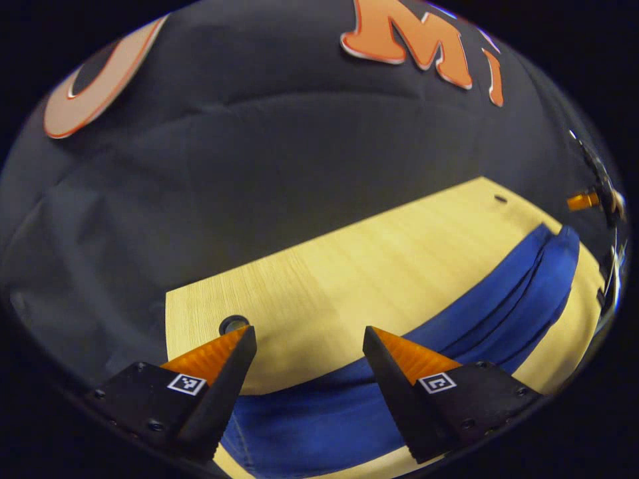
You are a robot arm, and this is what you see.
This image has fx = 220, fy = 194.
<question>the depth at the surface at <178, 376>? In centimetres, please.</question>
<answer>6.1</answer>
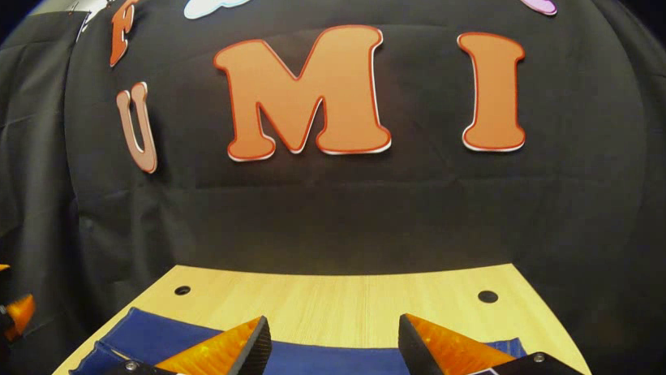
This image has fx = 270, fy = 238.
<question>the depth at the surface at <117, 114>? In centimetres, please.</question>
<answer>55.7</answer>
